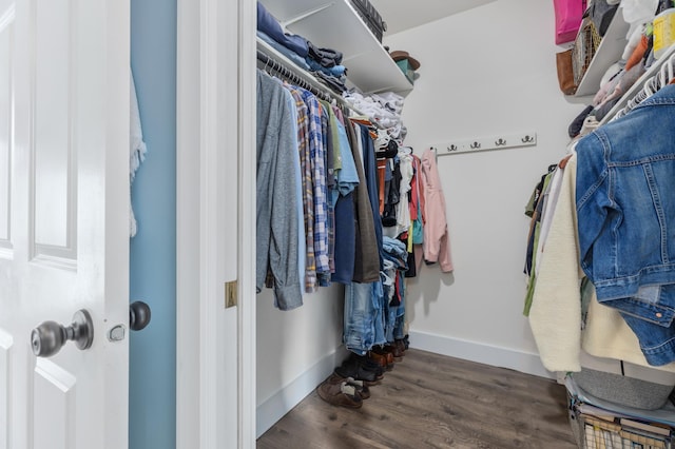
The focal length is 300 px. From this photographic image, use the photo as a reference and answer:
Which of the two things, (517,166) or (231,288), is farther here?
(517,166)

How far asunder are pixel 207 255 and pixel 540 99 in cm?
243

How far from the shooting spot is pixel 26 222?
655 mm

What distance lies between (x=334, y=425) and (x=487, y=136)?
2154 millimetres

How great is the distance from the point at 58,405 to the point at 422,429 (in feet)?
4.89

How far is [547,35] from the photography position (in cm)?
207

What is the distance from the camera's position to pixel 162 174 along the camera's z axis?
0.66 metres

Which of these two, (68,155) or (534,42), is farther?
(534,42)

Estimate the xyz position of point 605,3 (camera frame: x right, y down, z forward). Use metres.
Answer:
(1.14, -0.94, 1.29)

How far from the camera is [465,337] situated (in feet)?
7.63

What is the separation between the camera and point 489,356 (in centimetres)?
222

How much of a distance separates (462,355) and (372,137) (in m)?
1.77

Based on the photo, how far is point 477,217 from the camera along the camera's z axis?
2.31 meters

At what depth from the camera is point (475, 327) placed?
7.54ft

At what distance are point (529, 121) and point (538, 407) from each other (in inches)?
71.7

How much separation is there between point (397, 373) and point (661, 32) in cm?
203

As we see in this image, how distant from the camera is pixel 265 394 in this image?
1516 millimetres

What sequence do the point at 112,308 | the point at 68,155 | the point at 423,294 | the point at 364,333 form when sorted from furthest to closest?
the point at 423,294, the point at 364,333, the point at 68,155, the point at 112,308

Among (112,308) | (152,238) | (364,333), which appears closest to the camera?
(112,308)

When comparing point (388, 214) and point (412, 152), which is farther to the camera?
point (412, 152)

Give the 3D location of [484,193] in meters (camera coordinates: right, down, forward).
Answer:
(1.11, -0.23, 2.29)

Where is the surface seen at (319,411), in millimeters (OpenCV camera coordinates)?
(-100, 1016, 1643)

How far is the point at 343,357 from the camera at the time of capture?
84.8 inches
